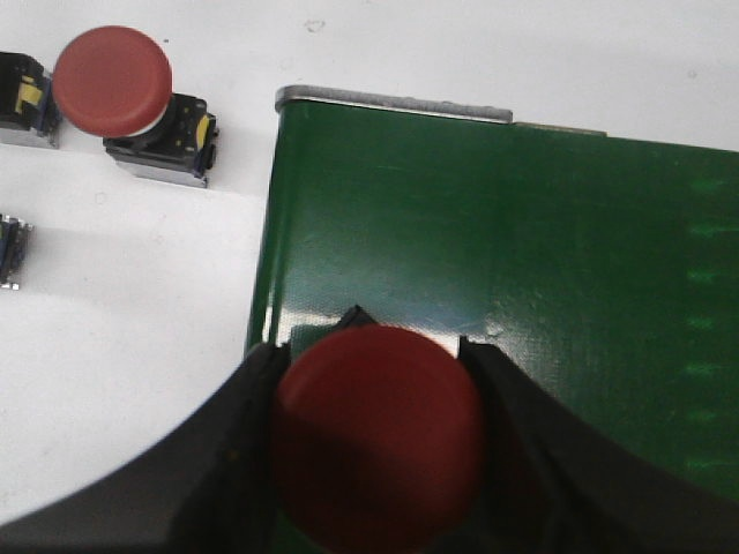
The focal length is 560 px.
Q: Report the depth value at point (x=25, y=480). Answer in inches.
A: 9.3 inches
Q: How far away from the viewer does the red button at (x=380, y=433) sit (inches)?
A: 3.8 inches
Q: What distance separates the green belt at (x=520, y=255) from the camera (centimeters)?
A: 18.6 centimeters
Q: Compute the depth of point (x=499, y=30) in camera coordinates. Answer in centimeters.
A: 27.6 centimeters
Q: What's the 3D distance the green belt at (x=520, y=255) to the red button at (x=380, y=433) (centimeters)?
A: 10.5 centimeters
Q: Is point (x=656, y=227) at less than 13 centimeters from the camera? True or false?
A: false
